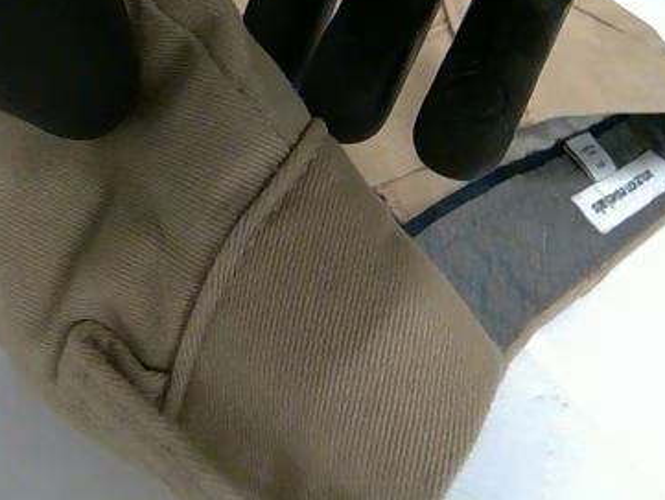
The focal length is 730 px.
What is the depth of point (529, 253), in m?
0.230
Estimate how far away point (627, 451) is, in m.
0.199
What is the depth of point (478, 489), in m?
0.173
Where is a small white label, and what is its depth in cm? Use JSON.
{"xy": [641, 181], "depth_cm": 26.8}
